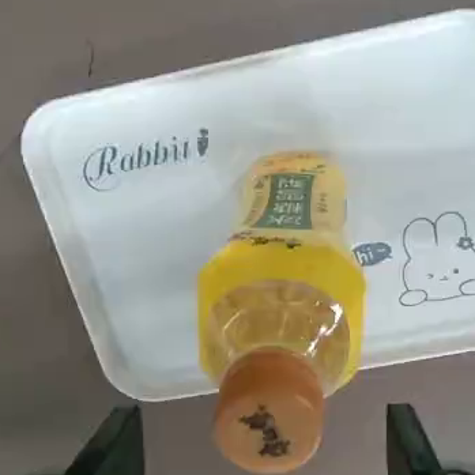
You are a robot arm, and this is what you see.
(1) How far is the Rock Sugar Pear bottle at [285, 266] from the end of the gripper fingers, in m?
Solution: 0.048 m in a straight line.
